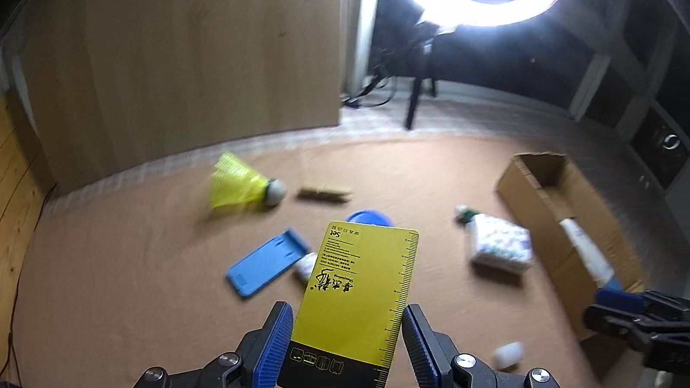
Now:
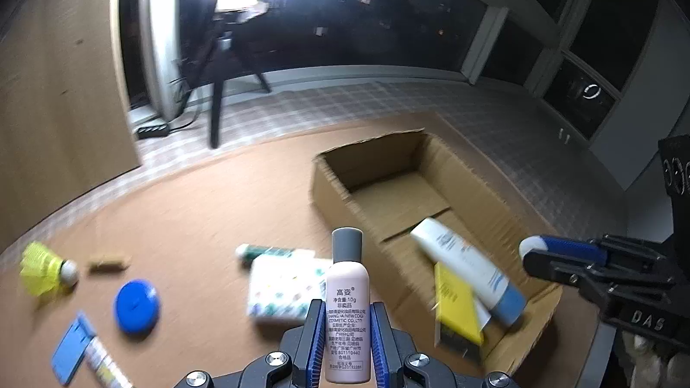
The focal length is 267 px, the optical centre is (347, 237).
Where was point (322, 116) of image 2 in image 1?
[484, 128]
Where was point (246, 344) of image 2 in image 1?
[467, 276]
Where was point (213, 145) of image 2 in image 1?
[408, 127]
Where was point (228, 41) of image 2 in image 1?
[428, 47]
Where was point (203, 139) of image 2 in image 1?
[396, 120]
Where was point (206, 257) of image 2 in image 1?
[429, 208]
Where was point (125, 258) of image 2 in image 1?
[351, 192]
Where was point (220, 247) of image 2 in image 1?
[438, 203]
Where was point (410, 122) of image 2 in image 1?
[542, 148]
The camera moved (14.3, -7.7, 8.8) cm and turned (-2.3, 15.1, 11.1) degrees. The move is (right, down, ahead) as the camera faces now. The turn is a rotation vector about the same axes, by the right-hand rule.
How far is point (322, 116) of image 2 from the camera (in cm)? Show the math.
In image 1: (484, 128)
Lens distortion: too large to triangulate
Estimated depth ≈ 41.3 cm
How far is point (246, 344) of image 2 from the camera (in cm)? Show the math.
In image 1: (467, 276)
Lens distortion: too large to triangulate
Estimated depth ≈ 19.8 cm
